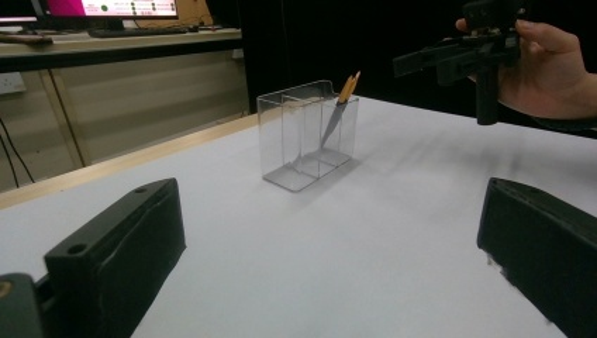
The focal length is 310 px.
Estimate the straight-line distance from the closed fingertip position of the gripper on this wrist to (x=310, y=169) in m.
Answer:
0.24

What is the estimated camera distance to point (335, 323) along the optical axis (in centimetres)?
20.5

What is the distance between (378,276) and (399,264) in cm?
2.5

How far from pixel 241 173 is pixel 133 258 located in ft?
1.06

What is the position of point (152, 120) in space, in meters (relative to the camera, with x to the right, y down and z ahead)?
(-0.756, -0.254, 1.574)

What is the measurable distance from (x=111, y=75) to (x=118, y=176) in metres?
1.24

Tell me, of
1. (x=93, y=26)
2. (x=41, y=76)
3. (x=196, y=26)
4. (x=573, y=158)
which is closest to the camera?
(x=573, y=158)

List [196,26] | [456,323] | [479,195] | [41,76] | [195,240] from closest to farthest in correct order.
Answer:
[456,323] < [195,240] < [479,195] < [41,76] < [196,26]

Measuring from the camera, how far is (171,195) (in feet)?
0.26

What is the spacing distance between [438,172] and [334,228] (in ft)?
0.61

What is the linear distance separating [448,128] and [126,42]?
1.19 metres

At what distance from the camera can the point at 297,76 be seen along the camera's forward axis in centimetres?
152.5

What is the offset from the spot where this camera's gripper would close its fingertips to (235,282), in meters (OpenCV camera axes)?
(-0.058, 0.080, 0.122)

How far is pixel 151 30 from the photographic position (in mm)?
1689

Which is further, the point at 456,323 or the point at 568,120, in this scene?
the point at 568,120

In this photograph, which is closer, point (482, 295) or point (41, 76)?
point (482, 295)

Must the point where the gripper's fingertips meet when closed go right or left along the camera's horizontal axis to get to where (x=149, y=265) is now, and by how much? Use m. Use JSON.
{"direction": "left", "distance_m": 0.045}

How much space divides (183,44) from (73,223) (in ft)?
3.62

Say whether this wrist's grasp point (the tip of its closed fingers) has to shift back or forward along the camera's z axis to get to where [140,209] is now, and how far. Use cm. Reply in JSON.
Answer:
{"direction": "back", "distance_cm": 4.4}

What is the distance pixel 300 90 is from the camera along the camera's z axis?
38.6 cm

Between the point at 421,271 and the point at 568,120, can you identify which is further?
the point at 568,120

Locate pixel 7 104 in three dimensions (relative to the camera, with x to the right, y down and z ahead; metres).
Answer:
(-1.036, -0.230, 1.081)

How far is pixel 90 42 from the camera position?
3.694 ft

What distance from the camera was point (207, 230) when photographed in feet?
0.95

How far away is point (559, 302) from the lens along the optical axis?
0.233 ft

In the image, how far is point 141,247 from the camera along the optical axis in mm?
69

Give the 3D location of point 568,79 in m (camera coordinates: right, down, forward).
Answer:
(0.290, -0.097, 0.327)
